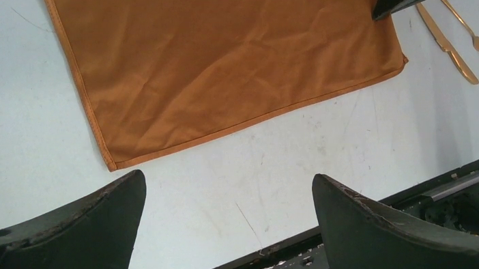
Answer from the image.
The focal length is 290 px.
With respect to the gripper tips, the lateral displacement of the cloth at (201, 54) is 1.3 inches to the left.
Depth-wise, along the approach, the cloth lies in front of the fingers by 9.0 inches.
